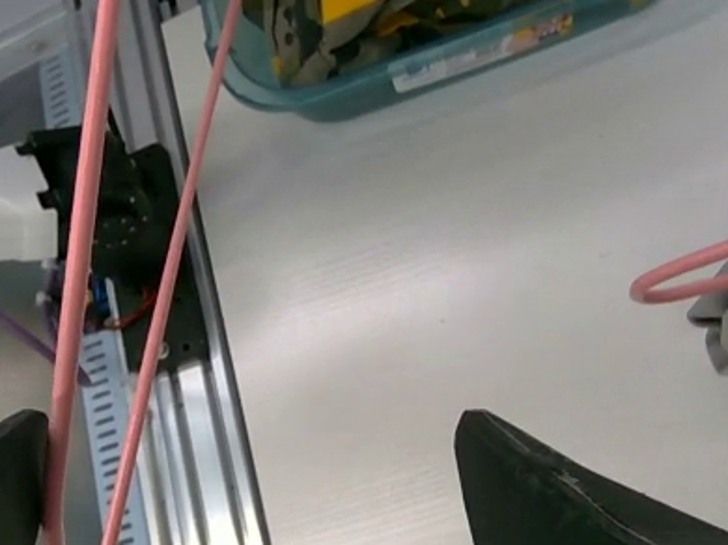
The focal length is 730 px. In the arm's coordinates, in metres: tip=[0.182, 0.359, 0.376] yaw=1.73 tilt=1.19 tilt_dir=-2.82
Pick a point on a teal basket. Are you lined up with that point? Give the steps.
Teal basket: pixel (495, 47)
Where the gripper would land, going straight down: (453, 502)
Gap right in the picture: about 0.053 m
Gap up in the picture: about 0.299 m
Picture right, in the arm's axes = (cos(yaw), sin(yaw)) = (cos(1.73), sin(1.73)) = (-0.159, 0.987)
Picture up, in the arm's axes = (-sin(yaw), cos(yaw)) = (-0.987, -0.159)
Move = gap right * picture right + gap up * picture up = 0.053 * (-0.159, 0.987) + 0.299 * (-0.987, -0.159) = (-0.304, 0.005) m
New position = tip + move = (0.182, 0.359) + (-0.304, 0.005) = (-0.122, 0.364) m
Length of the move = sqrt((-0.304)^2 + 0.005^2) = 0.304 m
Lined up (within 0.02 m)? 0.304 >= 0.02, so no
